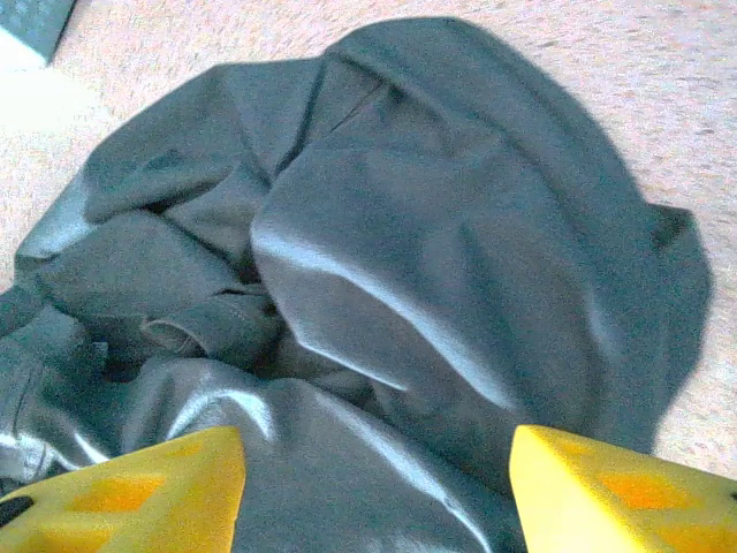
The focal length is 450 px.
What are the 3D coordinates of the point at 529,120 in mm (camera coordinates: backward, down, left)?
(-236, -85, -84)

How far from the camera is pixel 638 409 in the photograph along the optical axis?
18.6 centimetres

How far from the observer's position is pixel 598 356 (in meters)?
0.187

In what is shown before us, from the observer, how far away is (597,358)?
0.187 metres

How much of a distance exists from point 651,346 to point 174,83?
0.383 metres

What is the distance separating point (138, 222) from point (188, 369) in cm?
10.2

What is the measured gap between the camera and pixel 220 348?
0.692 ft

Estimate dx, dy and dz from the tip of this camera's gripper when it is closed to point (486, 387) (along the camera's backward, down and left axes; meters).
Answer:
(-0.091, 0.009, -0.046)

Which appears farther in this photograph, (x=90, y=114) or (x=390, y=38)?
(x=90, y=114)

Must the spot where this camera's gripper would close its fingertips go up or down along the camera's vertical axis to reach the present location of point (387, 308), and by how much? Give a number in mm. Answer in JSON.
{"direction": "up", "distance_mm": 23}

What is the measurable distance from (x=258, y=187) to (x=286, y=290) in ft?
0.225

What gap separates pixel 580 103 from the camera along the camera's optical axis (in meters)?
0.255

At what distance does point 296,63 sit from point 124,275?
0.161 meters

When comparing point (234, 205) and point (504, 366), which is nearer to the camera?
point (504, 366)

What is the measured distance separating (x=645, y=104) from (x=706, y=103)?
0.093 feet

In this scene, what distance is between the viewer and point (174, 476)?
7.0 cm

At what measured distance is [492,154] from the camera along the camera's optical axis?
0.221 metres

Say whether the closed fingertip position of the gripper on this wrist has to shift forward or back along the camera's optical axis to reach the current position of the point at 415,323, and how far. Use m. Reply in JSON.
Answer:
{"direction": "forward", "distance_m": 0.095}

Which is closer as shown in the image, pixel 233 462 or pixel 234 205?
pixel 233 462

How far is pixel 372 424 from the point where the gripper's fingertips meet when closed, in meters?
0.102

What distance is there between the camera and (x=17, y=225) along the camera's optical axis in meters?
0.382

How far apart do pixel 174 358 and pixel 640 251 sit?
0.725ft

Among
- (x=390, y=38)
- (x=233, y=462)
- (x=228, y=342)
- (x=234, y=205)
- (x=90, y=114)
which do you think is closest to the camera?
(x=233, y=462)

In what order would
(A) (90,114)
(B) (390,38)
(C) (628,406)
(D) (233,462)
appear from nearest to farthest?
(D) (233,462) < (C) (628,406) < (B) (390,38) < (A) (90,114)

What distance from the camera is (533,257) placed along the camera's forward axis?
7.77 inches

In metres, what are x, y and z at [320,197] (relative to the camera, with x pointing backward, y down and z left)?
(-0.209, -0.039, 0.023)

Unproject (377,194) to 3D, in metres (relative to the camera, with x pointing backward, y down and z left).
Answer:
(-0.207, -0.040, -0.003)
